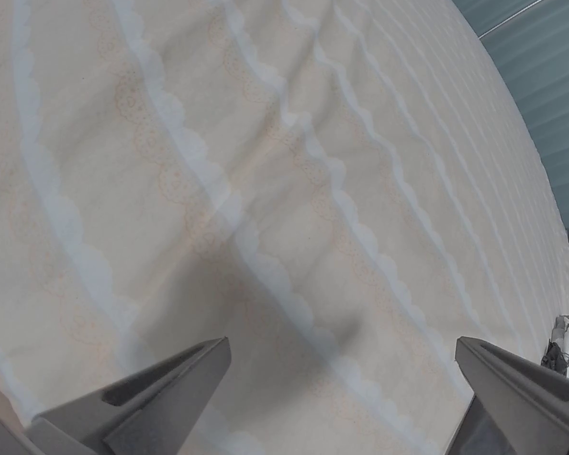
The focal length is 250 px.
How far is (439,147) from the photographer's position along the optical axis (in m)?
0.253

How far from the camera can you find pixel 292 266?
148mm

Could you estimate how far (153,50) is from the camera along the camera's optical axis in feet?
0.436

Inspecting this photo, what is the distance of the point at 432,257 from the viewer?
20.5 cm

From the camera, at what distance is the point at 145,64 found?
13.0 centimetres

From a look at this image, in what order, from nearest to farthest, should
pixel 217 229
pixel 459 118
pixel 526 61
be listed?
pixel 217 229 → pixel 459 118 → pixel 526 61

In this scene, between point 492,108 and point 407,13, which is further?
point 492,108

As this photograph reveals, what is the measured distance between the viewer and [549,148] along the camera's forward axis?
84.6 centimetres

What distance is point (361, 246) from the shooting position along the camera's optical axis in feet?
0.567

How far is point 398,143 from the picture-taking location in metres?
0.216

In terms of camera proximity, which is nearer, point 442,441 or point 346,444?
point 346,444

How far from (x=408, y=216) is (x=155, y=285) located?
195mm

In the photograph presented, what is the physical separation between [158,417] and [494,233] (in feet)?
1.360

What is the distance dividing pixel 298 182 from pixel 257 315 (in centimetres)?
8.5

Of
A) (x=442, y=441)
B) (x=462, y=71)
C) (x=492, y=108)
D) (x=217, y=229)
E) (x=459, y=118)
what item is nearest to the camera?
(x=217, y=229)

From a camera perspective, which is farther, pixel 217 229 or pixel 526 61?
pixel 526 61

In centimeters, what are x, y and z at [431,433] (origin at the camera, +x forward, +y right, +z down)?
(16.4, 12.5, 19.7)

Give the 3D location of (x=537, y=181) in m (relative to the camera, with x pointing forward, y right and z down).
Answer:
(0.556, 0.839, -0.159)

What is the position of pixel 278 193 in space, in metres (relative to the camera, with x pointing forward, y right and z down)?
(0.153, -0.004, -0.021)

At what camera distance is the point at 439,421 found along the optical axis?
0.170 meters

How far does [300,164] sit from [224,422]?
0.158 m

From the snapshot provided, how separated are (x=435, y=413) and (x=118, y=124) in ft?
1.070

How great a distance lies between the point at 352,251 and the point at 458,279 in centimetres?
14.8
